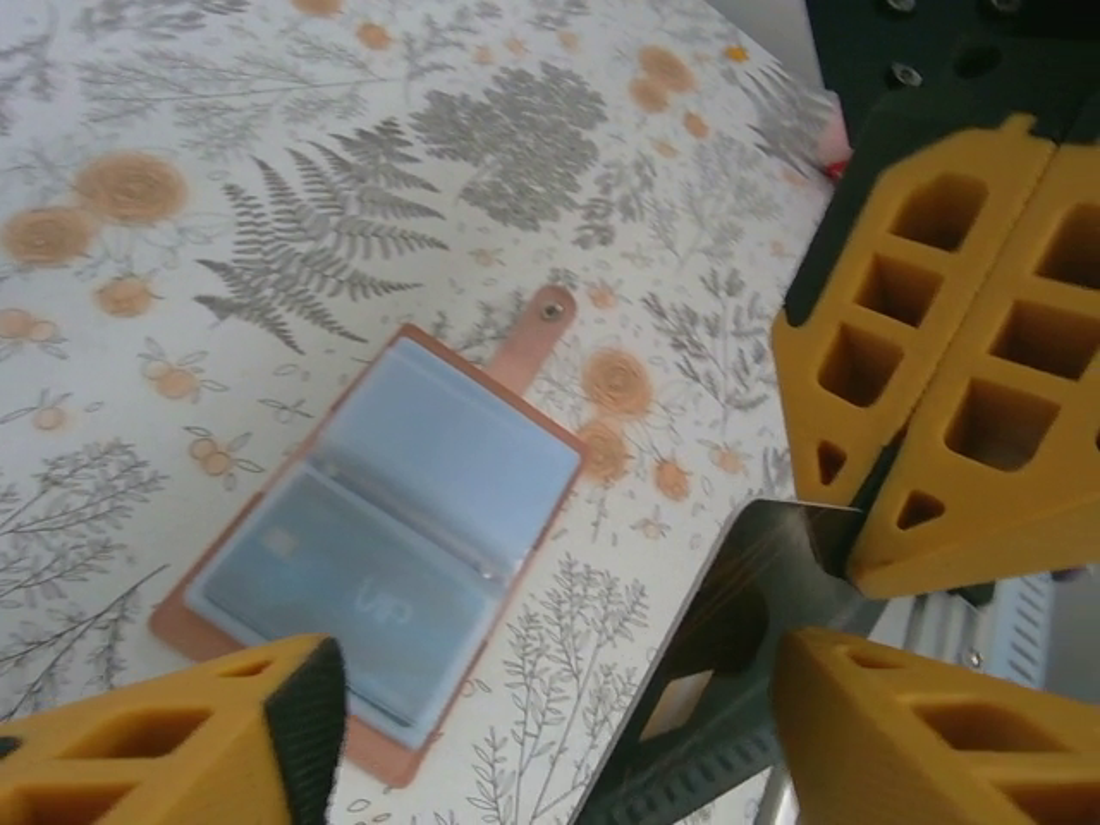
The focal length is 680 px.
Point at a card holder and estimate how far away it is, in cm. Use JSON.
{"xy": [391, 537], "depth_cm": 25.9}
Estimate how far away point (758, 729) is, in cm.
10.1
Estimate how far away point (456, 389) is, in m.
0.294
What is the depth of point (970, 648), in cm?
34.9
